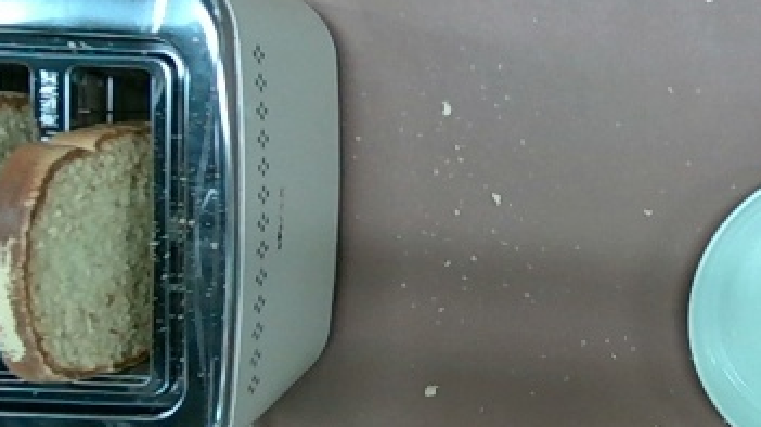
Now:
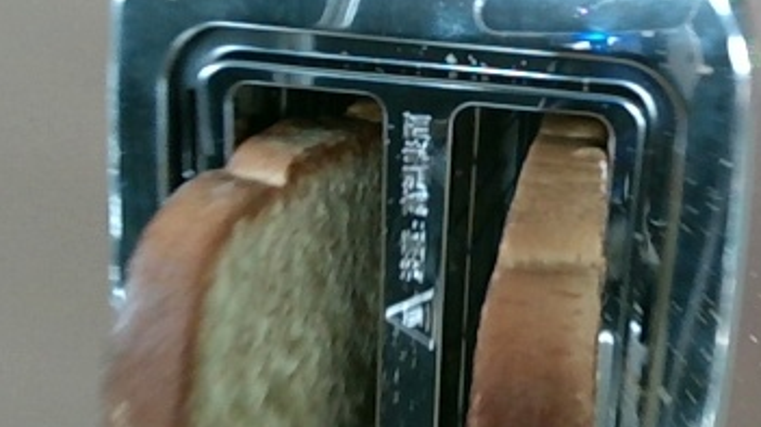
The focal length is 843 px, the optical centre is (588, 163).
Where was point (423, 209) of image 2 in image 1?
[53, 123]
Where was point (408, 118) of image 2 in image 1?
[43, 73]
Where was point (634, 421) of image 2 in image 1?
[178, 242]
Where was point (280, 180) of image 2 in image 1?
out of view
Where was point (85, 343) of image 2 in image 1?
out of view
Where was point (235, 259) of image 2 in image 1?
out of view
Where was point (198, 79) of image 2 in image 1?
out of view
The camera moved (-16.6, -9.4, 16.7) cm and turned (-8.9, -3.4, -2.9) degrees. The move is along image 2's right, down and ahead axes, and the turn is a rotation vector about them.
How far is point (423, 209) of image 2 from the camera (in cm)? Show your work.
Same point in image 1: (53, 123)
Lens distortion: small
With the camera's turn undone = (53, 123) rotated by (8.9, 3.4, 2.9) degrees = (116, -32)
Disparity in x = 116 - 423 = -307 px
Pixels from centre = 116 - 588 = -472 px
Depth = (focal length * move right - pixels from centre * move ahead) / disparity = (843 * (-16.6) - (-472) * 16.7) / (-307) = (-13993.8 - (-7882.4)) / (-307) = -6111.4 / (-307) = 19.9 cm
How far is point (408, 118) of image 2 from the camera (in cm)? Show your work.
Same point in image 1: (43, 73)
Lens distortion: small
With the camera's turn undone = (43, 73) rotated by (8.9, 3.4, 2.9) degrees = (104, -84)
Disparity in x = 104 - 408 = -304 px
Pixels from centre = 104 - 588 = -484 px
Depth = (focal length * move right - pixels from centre * move ahead) / disparity = (843 * (-16.6) - (-484) * 16.7) / (-304) = (-13993.8 - (-8082.8)) / (-304) = -5911 / (-304) = 19.4 cm
